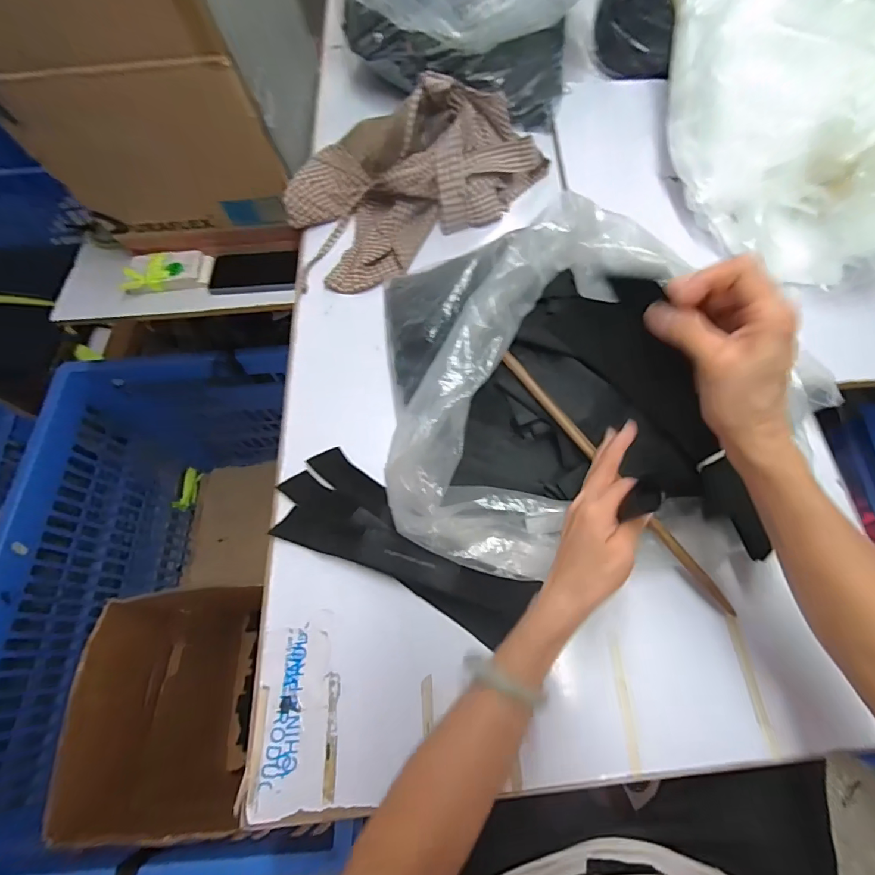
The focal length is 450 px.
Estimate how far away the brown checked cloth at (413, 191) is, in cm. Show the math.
Endpoints: (297, 287), (515, 129)
True span ≈ 37.5 cm
Span in pixels = √((515 - 297)² + (287 - 129)²) = 269 px
Distance from the camera = focal length · true span / span in pixels = 450 · 37.5 / 269 = 62.7 cm
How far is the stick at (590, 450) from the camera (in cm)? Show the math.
Endpoints: (505, 353), (733, 616)
True span ≈ 34.6 cm
Span in pixels = √((733 - 505)² + (616 - 353)²) = 348 px
Distance from the camera = focal length · true span / span in pixels = 450 · 34.6 / 348 = 44.7 cm
